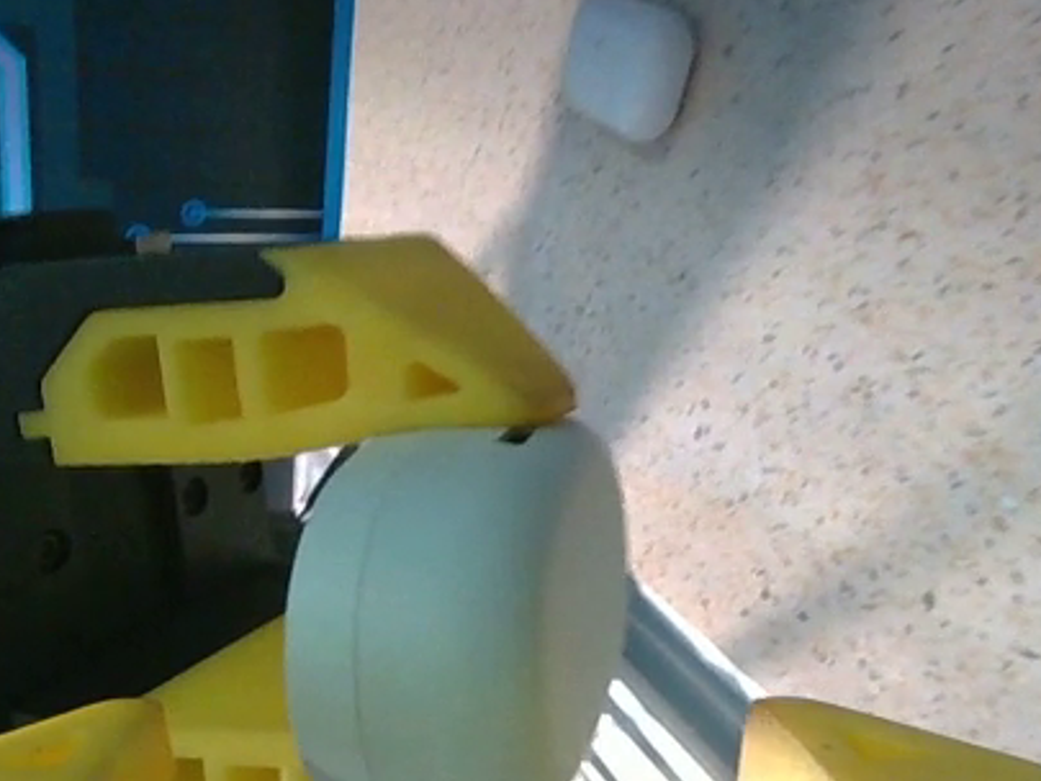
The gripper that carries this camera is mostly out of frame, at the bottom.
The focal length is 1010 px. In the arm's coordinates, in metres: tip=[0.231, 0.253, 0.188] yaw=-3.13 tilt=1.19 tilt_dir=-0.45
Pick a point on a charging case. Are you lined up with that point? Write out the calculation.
Charging case: at (451, 623)
Going straight down, the gripper lands: right of the image
Offset right in the image ≈ -0.008 m
Offset up in the image ≈ 0.009 m
Image right, in the arm's axes = (cos(yaw), sin(yaw)) = (cos(-3.13), sin(-3.13)) = (-1.000, -0.012)
Image up, in the arm's axes = (-sin(yaw), cos(yaw)) = (0.012, -1.000)
Move = offset right · image right + offset up · image up = -0.008 · (-1.000, -0.012) + 0.009 · (0.012, -1.000) = (0.008, -0.009) m
Target = tip + move = (0.231, 0.253) + (0.008, -0.009) = (0.239, 0.244) m
Length of the move = √(0.008² + (-0.009)²) = 0.012 m
Lined up (within 0.02 m)? 0.012 < 0.02, so yes
